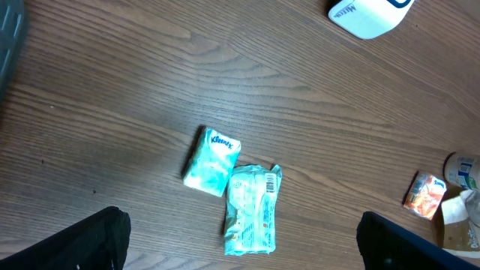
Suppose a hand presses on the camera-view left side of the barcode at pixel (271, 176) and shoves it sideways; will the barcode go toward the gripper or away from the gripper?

away from the gripper

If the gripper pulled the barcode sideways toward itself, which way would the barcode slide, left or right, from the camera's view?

left

